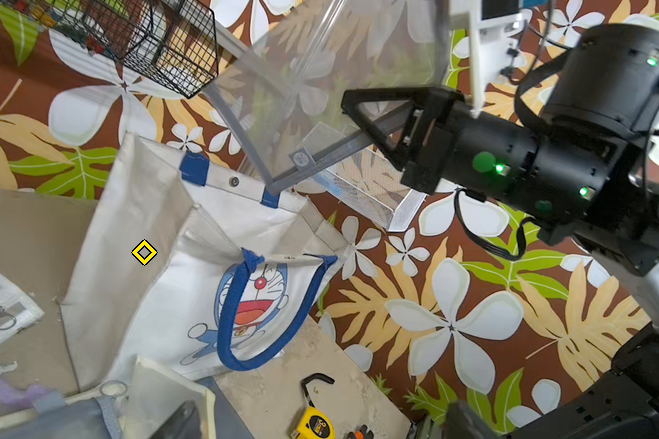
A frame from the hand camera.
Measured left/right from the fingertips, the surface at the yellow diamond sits 0.194 m to the left.
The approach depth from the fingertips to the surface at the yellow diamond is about 0.243 m.
